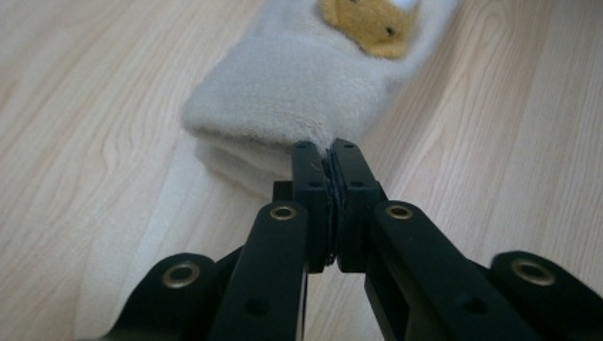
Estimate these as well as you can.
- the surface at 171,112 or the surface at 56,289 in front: surface at 56,289
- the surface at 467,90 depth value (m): 0.184
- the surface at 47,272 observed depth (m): 0.145
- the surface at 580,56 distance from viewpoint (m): 0.194
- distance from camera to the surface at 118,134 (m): 0.168
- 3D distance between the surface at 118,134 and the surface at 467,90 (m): 0.202
